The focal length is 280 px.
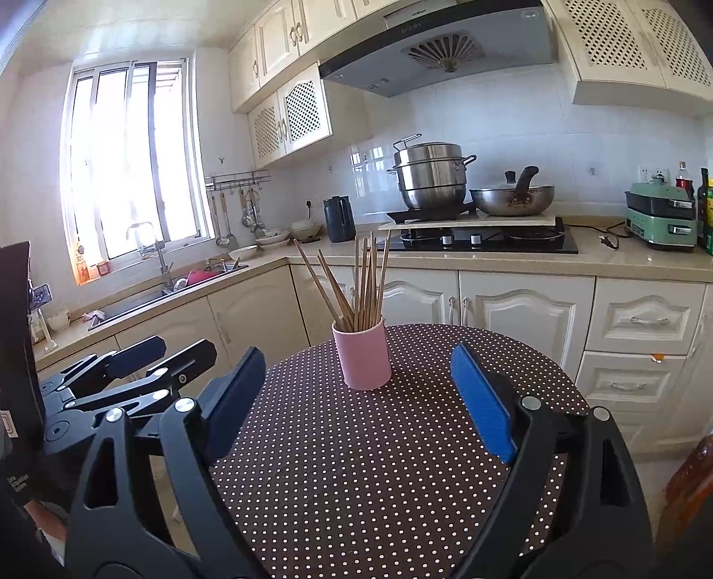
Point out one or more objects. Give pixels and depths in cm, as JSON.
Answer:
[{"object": "cup", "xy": [362, 356], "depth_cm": 40.1}]

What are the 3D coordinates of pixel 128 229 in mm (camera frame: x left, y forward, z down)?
(1250, 1090, -245)

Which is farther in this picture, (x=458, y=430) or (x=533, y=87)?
(x=533, y=87)

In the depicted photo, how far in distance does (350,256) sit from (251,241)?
972 millimetres

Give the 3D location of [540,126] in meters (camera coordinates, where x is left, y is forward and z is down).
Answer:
(-0.779, 0.858, -0.633)

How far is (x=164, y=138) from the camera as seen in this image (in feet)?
4.095

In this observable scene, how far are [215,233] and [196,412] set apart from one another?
5.572ft

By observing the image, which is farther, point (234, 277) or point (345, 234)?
point (345, 234)

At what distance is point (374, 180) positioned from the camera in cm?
152.3

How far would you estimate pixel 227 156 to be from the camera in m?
1.519

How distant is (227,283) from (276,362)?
0.463 metres

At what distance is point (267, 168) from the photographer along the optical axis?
1.683 metres

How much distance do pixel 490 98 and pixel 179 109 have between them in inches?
72.00

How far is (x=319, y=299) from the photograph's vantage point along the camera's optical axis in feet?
4.022

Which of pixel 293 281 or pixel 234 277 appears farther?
pixel 293 281

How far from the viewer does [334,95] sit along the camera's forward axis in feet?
3.862

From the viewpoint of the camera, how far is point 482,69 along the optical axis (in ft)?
2.922

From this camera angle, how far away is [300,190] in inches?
75.77
